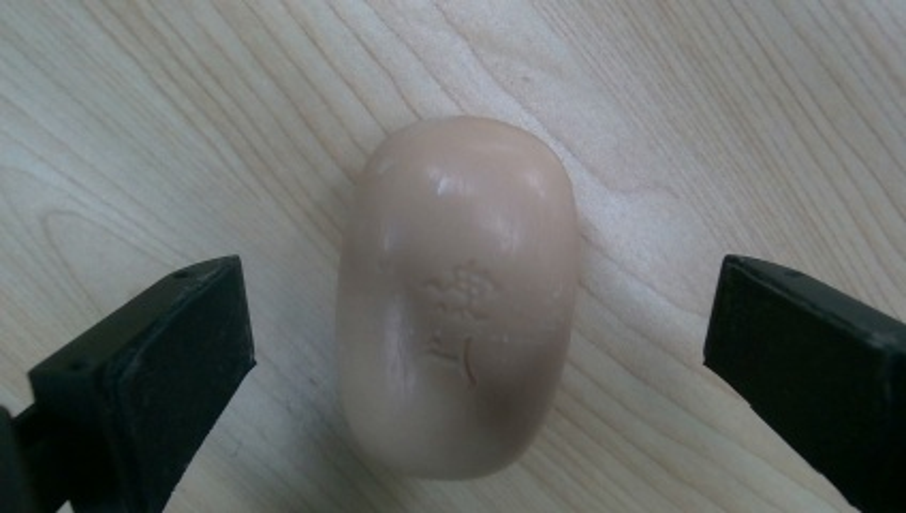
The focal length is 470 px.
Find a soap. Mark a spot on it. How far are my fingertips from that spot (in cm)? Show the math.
Where the fingertips would meet: at (488, 283), depth ≈ 11.2 cm
Soap: at (458, 285), depth ≈ 10.1 cm
Ahead = object depth - fingertip depth = 10.1 - 11.2 = -1.1 cm
Right of the fingertips ≈ -0.7 cm
Down from the fingertips ≈ 0.0 cm
Total distance = sqrt(ahead^2 + right^2 + down^2) = sqrt((-1.1)^2 + (-0.7)^2 + 0.0^2) = 1.3 cm
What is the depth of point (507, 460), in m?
0.115
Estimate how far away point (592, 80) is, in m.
0.120
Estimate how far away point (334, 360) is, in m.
0.131
